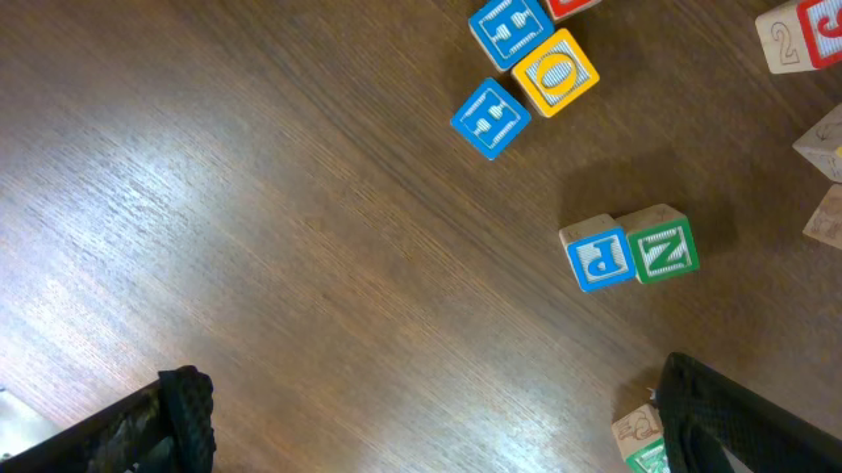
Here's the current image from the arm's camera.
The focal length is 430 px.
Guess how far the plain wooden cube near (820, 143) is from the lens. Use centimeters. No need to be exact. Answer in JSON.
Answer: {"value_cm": 20}
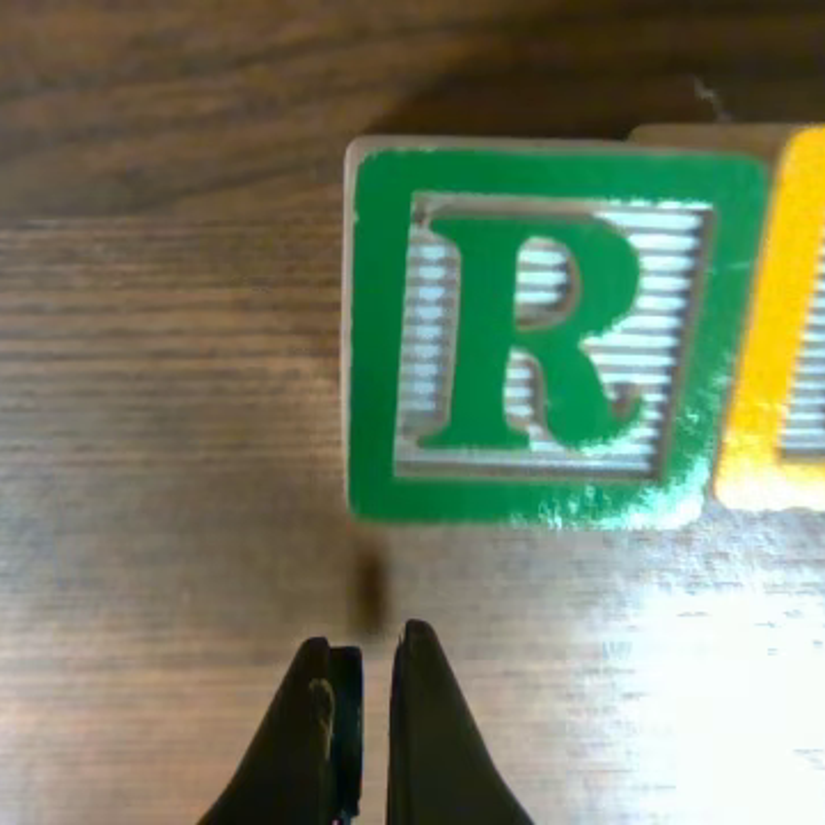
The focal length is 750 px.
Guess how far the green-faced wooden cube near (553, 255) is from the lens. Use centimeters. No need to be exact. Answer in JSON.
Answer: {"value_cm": 6}
